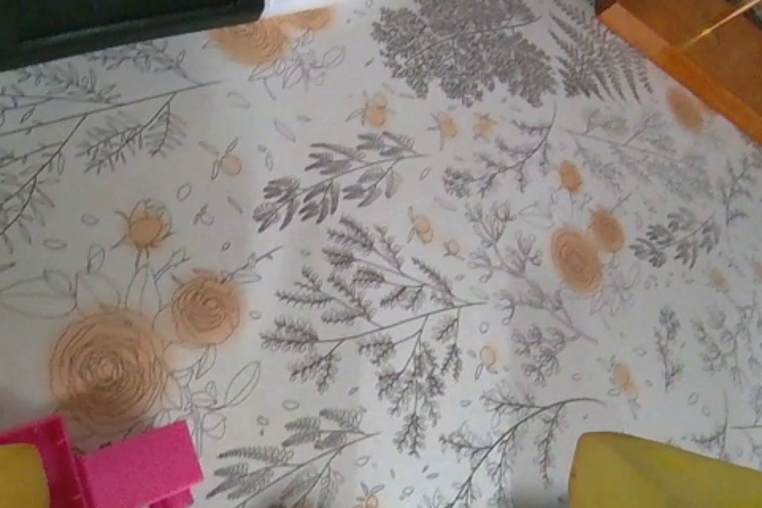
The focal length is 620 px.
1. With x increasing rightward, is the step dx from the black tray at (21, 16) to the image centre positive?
yes
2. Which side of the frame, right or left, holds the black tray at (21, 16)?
left
